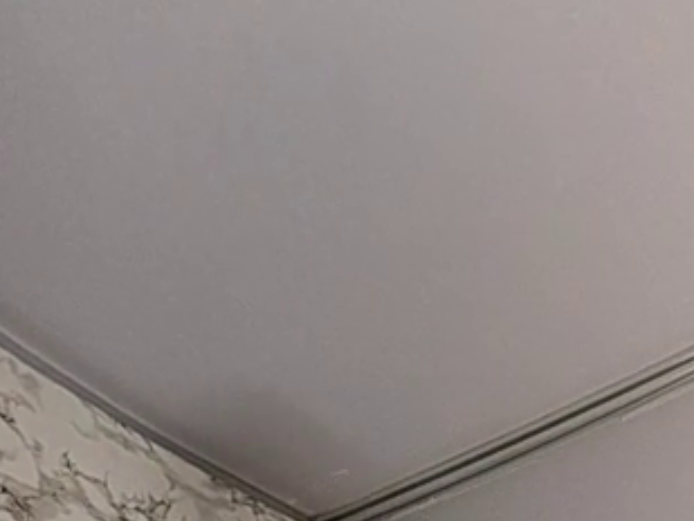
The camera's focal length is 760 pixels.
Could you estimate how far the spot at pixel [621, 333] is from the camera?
84.2 cm.
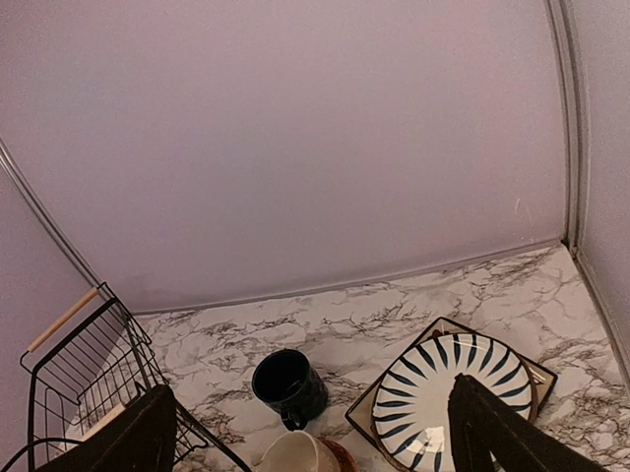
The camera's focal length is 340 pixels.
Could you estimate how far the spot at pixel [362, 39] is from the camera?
41.2 cm.
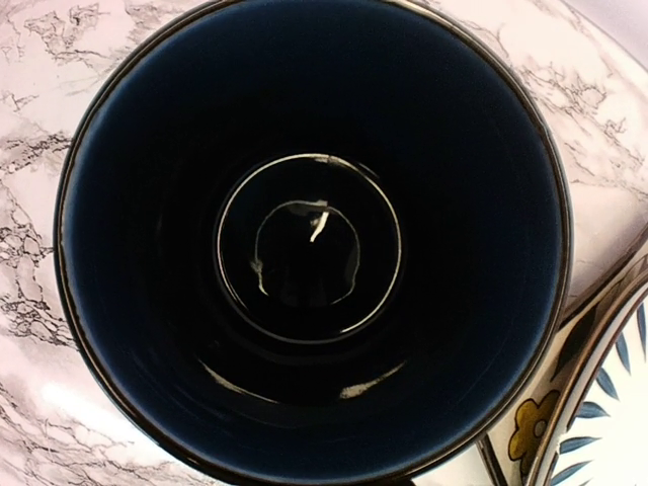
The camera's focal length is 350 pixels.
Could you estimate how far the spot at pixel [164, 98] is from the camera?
6.1 cm.
